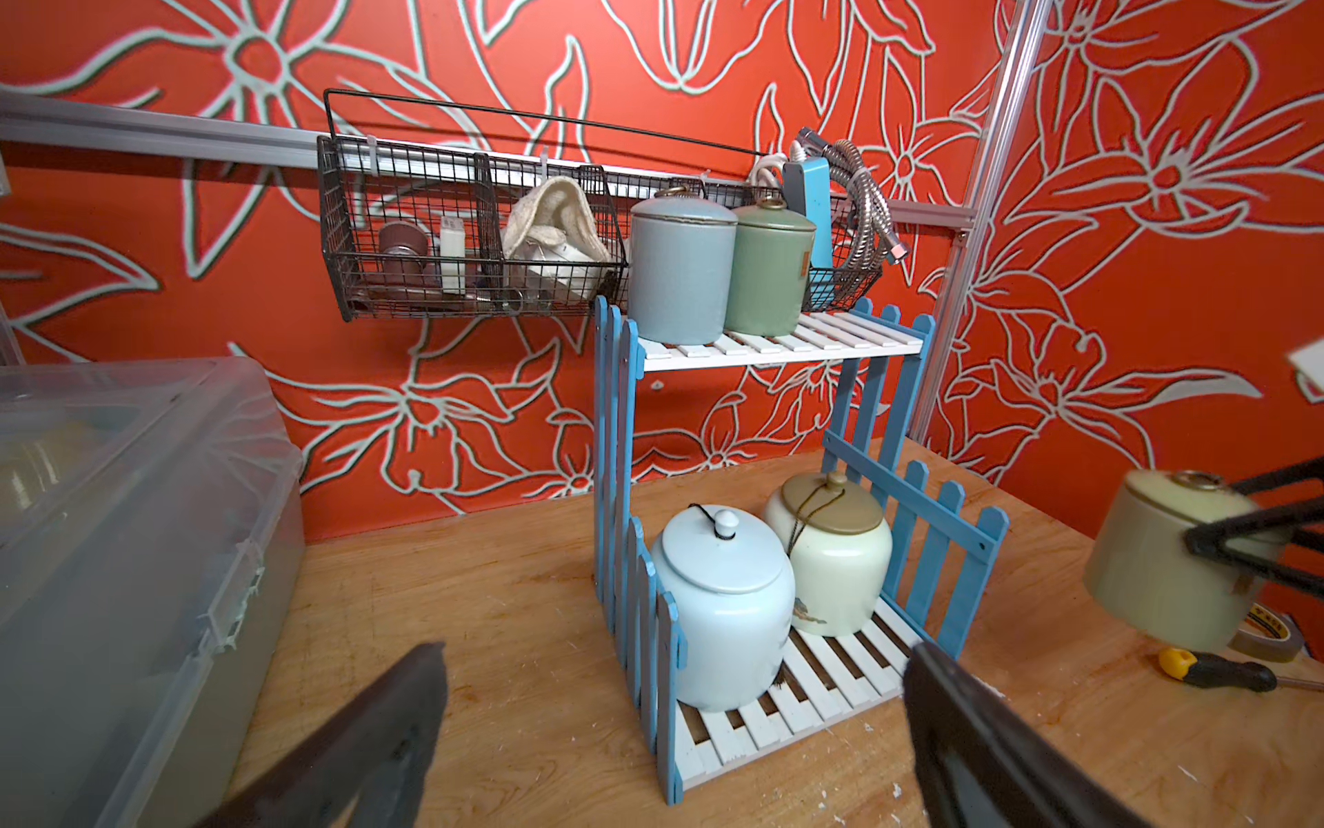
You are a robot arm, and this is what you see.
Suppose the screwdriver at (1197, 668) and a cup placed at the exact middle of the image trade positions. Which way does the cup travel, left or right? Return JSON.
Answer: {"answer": "right"}
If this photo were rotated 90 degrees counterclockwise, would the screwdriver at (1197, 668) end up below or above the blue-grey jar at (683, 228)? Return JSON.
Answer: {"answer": "above"}
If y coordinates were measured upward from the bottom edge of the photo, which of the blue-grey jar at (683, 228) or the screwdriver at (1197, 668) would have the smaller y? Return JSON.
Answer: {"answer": "the screwdriver"}
